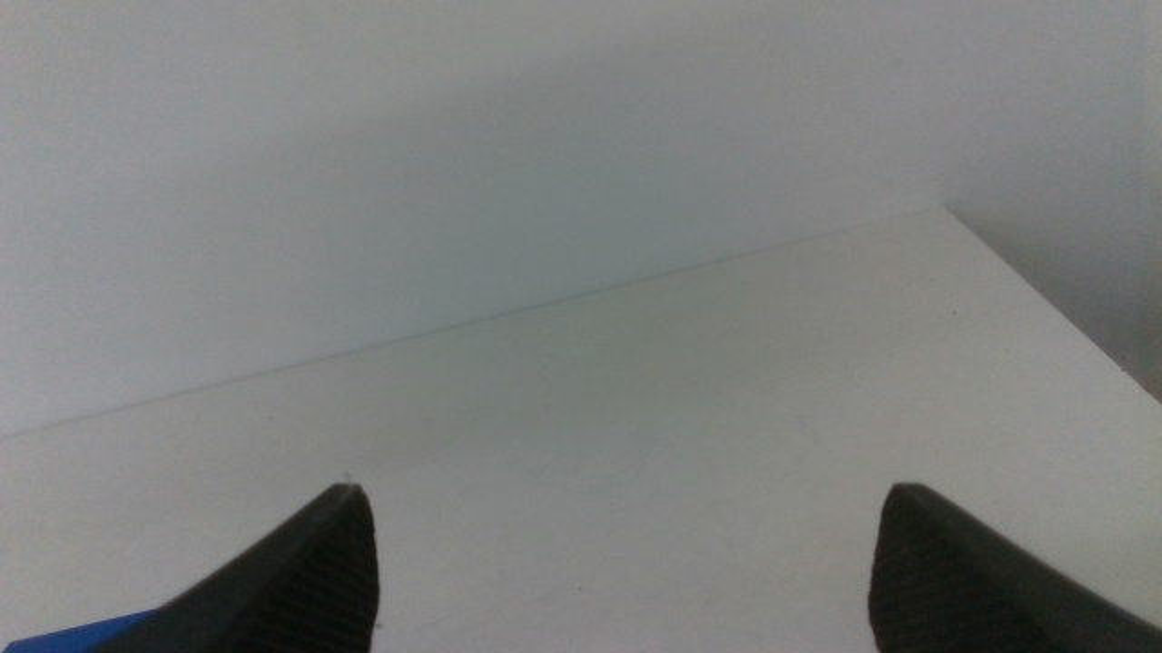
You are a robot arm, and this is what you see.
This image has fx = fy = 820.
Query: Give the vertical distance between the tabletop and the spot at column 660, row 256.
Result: Around 1.5 cm
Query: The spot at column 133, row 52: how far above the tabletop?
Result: Around 27.0 cm
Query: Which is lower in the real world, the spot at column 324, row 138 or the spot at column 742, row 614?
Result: The spot at column 742, row 614
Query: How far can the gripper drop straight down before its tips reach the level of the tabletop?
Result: Around 18.9 cm
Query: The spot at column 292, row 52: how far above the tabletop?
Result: Around 23.9 cm
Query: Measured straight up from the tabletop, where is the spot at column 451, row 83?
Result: Around 18.8 cm
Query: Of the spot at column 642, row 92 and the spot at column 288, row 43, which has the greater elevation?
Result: The spot at column 288, row 43
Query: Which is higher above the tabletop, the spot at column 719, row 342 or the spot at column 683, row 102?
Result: The spot at column 683, row 102
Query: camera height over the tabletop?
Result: Around 27.0 cm
